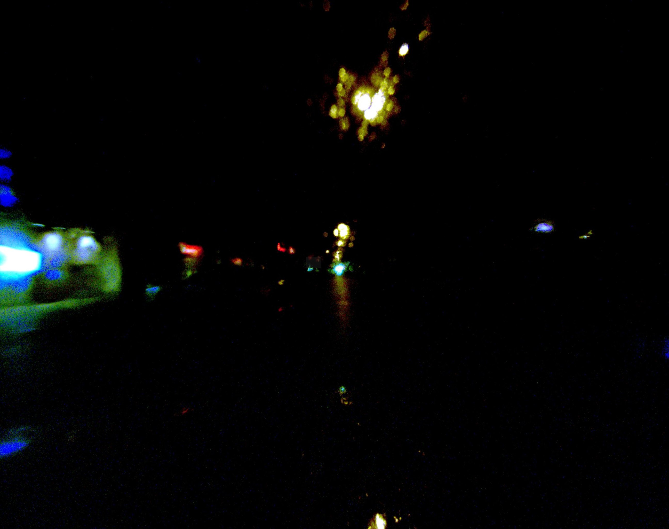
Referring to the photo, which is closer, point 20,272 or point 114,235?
point 20,272

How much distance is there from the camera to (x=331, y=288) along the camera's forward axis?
1736 centimetres

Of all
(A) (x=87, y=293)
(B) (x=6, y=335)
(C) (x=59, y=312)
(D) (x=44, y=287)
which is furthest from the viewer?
(A) (x=87, y=293)

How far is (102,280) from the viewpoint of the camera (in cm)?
1060

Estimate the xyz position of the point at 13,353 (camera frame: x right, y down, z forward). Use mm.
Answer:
(-5989, 1595, 4363)

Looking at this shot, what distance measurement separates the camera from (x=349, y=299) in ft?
39.1

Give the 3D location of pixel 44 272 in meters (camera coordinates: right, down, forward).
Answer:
(-10.57, 0.21, 8.51)

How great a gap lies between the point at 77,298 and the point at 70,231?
2749 mm

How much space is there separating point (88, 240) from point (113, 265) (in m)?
1.35

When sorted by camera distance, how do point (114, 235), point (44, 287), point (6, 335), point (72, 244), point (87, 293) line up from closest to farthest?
1. point (6, 335)
2. point (44, 287)
3. point (72, 244)
4. point (87, 293)
5. point (114, 235)

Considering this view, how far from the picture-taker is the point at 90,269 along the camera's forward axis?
10160 millimetres

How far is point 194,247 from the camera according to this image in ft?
58.1

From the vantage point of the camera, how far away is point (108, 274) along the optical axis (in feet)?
34.9

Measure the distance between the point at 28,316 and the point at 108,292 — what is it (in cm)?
366

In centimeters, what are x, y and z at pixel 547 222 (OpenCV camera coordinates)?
(921, -196, 1024)

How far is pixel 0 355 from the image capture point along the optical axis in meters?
4.26

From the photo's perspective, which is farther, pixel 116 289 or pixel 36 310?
pixel 116 289

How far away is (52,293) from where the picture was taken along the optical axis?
8.73 metres

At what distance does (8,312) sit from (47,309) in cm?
81

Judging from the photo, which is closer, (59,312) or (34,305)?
(59,312)

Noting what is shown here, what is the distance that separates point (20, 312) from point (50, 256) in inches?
84.6

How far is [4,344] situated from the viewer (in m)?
4.79

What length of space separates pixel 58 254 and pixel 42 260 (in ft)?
1.62
